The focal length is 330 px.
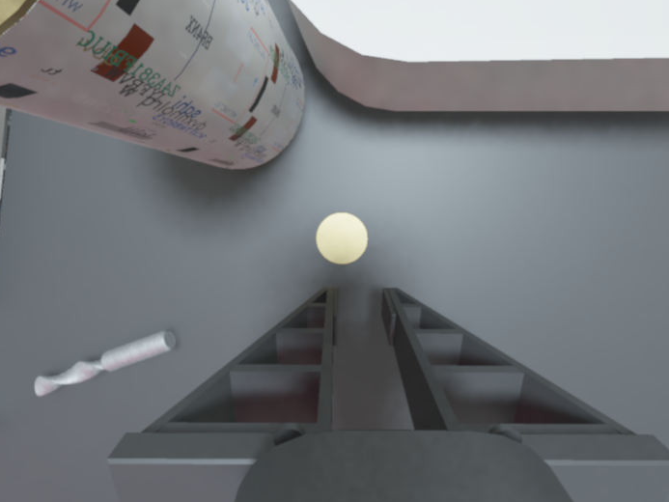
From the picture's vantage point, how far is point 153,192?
6.60 inches

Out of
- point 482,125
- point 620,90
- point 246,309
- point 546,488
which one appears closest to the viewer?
point 546,488

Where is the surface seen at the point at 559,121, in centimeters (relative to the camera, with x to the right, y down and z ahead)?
(9.9, -5.7, 14.2)

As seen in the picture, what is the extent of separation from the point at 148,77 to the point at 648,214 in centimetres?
19.3

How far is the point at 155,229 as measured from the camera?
17.0 centimetres

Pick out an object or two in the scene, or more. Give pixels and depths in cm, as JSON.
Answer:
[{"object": "can", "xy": [152, 68], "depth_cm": 6.3}, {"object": "coin", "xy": [342, 237], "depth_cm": 15.8}]

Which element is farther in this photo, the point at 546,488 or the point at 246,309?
the point at 246,309

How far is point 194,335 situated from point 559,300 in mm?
183

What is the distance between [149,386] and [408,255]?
15.9 centimetres

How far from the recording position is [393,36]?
143 millimetres

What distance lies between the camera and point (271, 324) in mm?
169

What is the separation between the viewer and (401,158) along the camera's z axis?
0.498 feet

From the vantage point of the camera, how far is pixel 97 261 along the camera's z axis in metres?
0.176

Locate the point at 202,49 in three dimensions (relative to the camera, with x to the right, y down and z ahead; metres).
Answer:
(-0.028, -0.043, 0.070)

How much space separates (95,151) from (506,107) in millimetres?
199

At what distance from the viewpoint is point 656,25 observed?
5.17 inches

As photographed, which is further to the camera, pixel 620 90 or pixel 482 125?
pixel 482 125

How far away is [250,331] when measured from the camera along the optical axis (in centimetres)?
17.1
